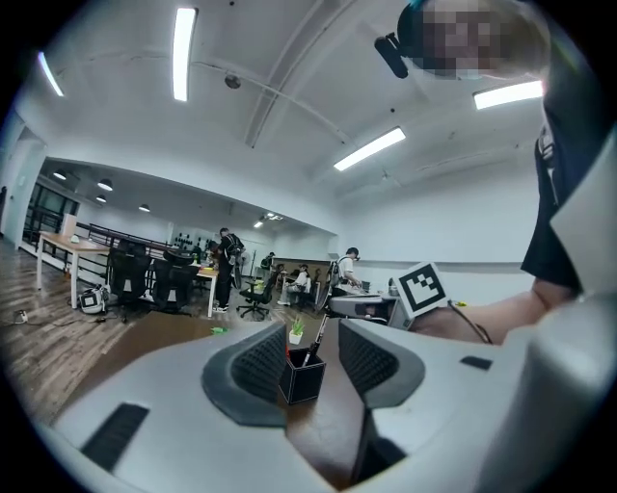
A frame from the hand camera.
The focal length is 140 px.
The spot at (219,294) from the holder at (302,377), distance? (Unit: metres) 2.76 metres
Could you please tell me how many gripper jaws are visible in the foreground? There are two gripper jaws in the foreground.
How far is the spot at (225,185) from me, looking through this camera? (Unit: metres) 2.40 metres
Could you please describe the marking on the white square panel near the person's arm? It has a black-and-white blocky pattern, like a fiducial marker.
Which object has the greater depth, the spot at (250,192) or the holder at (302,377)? The spot at (250,192)
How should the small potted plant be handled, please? Please grip it gently by its pot rather than its leaves, and keep it upright.
